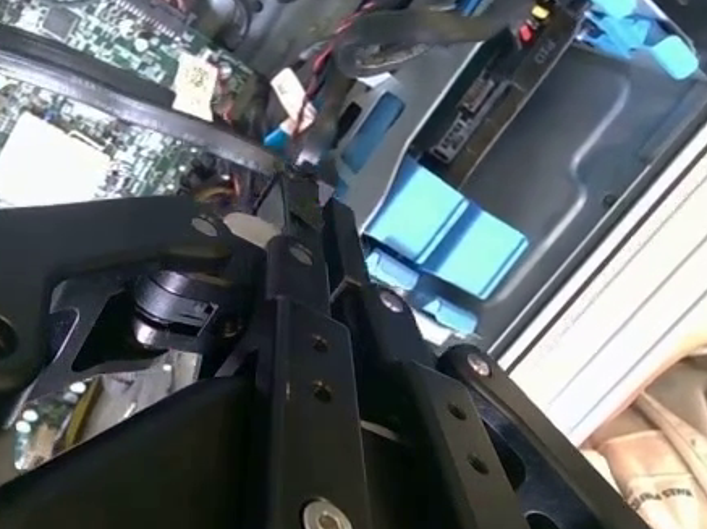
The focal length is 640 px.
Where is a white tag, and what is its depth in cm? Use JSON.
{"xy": [198, 75], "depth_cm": 29.8}
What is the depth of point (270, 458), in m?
0.07
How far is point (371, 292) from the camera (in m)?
0.12
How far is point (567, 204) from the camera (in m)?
0.23
